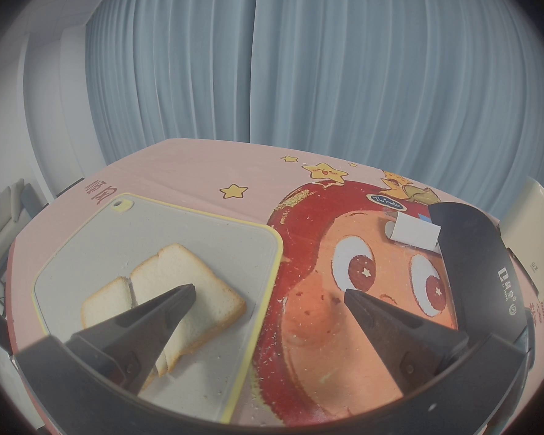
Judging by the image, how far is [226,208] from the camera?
0.175 m

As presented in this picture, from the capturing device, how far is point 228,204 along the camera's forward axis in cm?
18.1

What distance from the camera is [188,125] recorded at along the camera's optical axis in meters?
1.013

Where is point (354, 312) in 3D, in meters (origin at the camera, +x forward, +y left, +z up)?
(0.082, -0.050, -0.058)

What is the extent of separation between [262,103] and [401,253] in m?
0.872

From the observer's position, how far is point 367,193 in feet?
0.719

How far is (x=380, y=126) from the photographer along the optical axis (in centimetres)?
58.7

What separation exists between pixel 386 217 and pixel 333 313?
146mm

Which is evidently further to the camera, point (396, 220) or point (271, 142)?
point (271, 142)

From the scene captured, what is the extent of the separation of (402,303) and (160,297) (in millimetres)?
166

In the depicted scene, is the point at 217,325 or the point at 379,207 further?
the point at 379,207

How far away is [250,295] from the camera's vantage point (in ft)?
0.331

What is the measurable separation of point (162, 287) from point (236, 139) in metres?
0.958

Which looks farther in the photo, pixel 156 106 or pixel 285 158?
pixel 156 106

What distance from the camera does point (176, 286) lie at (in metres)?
0.090

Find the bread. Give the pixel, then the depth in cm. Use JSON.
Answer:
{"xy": [188, 280], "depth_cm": 9.4}

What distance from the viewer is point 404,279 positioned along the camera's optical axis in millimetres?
111

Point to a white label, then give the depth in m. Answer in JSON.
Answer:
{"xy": [415, 231], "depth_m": 0.127}

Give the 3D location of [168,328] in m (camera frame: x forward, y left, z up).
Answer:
(0.063, 0.053, -0.058)
